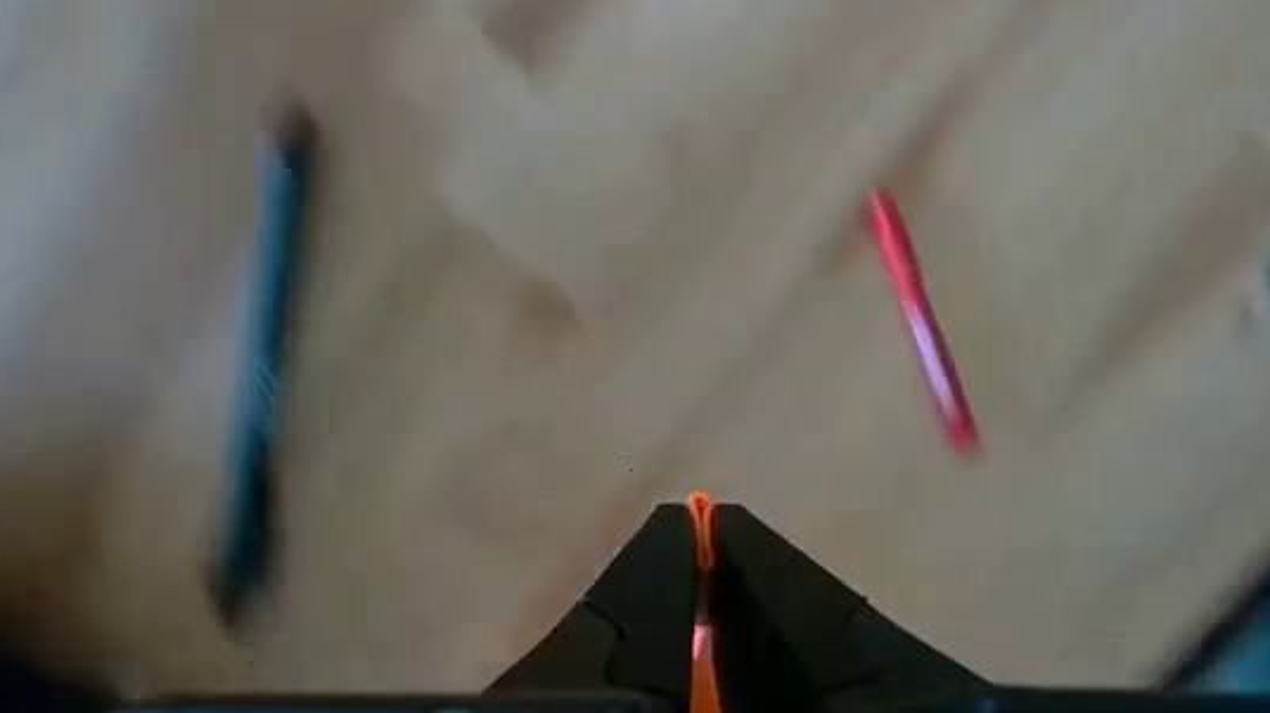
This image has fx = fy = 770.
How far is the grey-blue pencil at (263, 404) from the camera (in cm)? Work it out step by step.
Actual size ≈ 14.3 cm
Edges: (235, 622), (302, 110)
Apparent size = √((302 - 235)² + (622 - 110)²) = 516 px
Distance from the camera = focal length · actual size / apparent size = 770 · 14.3 / 516 = 21.3 cm
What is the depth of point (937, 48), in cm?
21.4
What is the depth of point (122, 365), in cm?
19.5
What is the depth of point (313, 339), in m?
0.20
